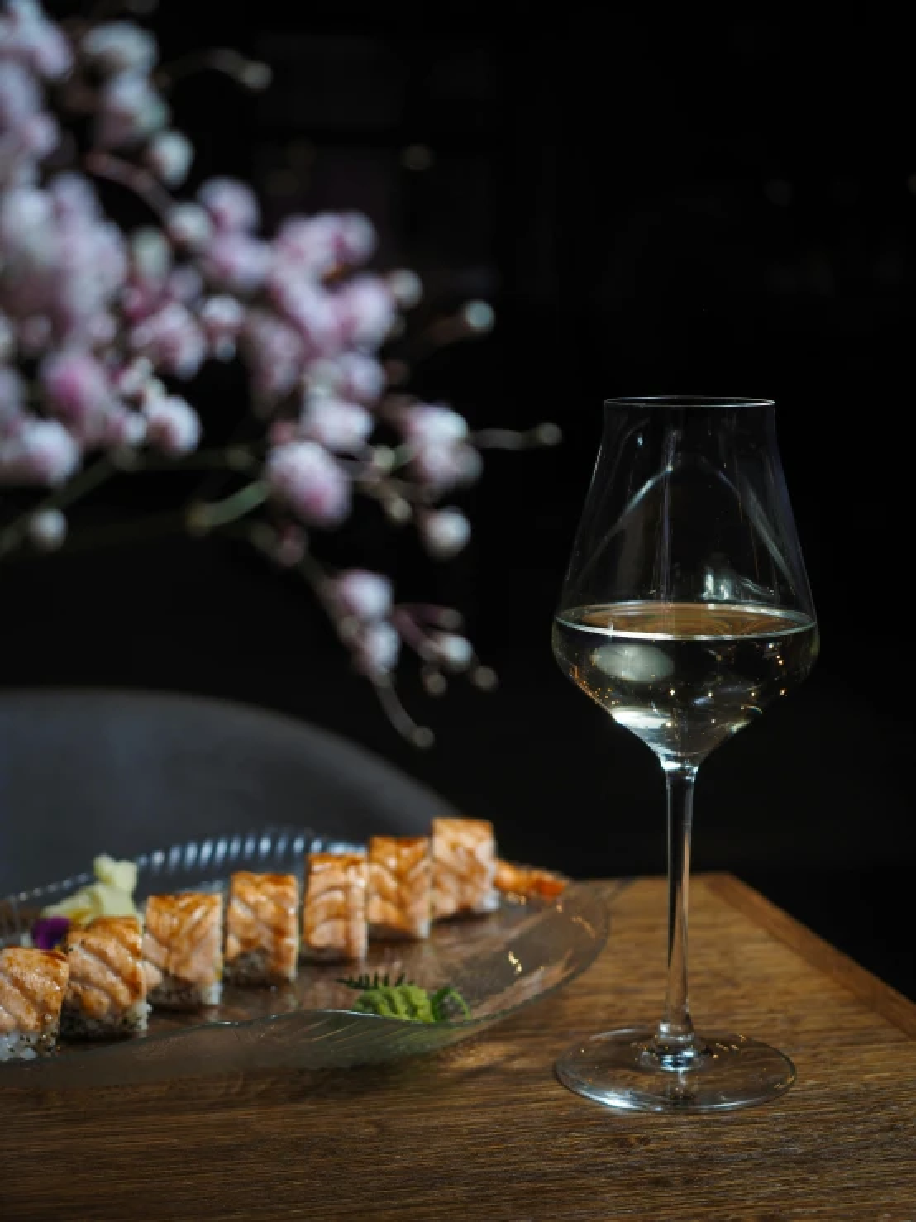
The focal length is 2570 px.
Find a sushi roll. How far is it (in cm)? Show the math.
Location: (184, 949)
Edges: (181, 1009), (186, 892)
Size in the image = √((186 - 181)² + (1009 - 892)²) = 117 px
True size ≈ 4.3 cm
Distance from the camera = focal length · true size / size in the image = 2570 · 4.3 / 117 = 94.5 cm
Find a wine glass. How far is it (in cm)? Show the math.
Location: (682, 678)
Edges: (677, 1110), (691, 396)
Size in the image = √((691 - 677)² + (1110 - 396)²) = 714 px
True size ≈ 23.9 cm
Distance from the camera = focal length · true size / size in the image = 2570 · 23.9 / 714 = 86.0 cm
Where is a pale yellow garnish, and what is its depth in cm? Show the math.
Location: (101, 893)
Edges: (42, 915), (136, 873)
Size in the image = √((136 - 42)² + (915 - 873)²) = 103 px
True size ≈ 4.1 cm
Distance from the camera = focal length · true size / size in the image = 2570 · 4.1 / 103 = 102.3 cm
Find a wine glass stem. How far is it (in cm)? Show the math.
Location: (678, 900)
Edges: (675, 1065), (682, 761)
Size in the image = √((682 - 675)² + (1065 - 761)²) = 304 px
True size ≈ 10.5 cm
Distance from the camera = focal length · true size / size in the image = 2570 · 10.5 / 304 = 88.8 cm
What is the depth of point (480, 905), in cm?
103.2
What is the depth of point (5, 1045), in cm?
86.8
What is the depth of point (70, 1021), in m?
0.898
